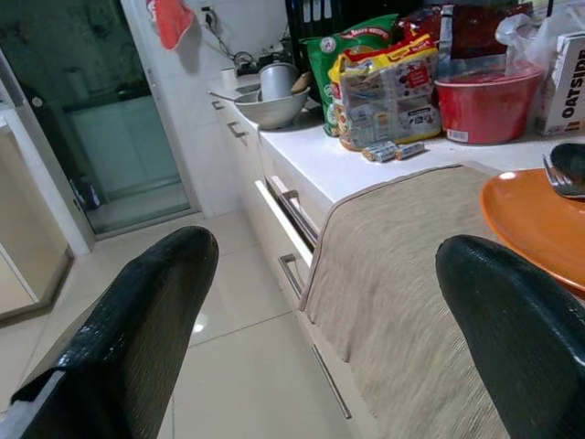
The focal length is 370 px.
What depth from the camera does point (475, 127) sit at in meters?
0.496

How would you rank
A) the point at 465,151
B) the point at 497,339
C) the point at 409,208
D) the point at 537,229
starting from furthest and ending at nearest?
1. the point at 465,151
2. the point at 409,208
3. the point at 537,229
4. the point at 497,339

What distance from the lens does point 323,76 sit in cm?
61.0

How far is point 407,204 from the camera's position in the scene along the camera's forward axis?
0.391m

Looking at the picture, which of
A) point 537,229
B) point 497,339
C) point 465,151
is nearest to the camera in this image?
point 497,339

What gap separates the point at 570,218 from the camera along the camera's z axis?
31.2 centimetres

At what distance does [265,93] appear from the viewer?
0.776 meters

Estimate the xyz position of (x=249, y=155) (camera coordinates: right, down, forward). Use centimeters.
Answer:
(-12.8, -17.3, 101.5)

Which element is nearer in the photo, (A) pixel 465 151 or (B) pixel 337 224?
(B) pixel 337 224

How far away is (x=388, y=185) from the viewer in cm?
43.7

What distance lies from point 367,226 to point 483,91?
254 mm

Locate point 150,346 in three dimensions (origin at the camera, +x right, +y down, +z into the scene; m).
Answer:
(-0.026, 0.023, 0.065)

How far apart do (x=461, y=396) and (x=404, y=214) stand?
18.8cm

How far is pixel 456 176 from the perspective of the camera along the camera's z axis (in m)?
0.428

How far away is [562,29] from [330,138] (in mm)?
347

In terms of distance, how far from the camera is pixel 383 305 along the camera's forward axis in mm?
318

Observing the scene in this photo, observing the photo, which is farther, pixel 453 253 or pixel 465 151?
pixel 465 151

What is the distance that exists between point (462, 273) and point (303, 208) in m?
0.488

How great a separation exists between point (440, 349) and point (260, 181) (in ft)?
2.465

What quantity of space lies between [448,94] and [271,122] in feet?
1.212

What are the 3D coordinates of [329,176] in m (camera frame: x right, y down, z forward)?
(0.045, -0.057, 0.505)

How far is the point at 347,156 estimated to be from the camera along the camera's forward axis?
55.7 cm

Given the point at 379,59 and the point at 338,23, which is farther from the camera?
the point at 338,23
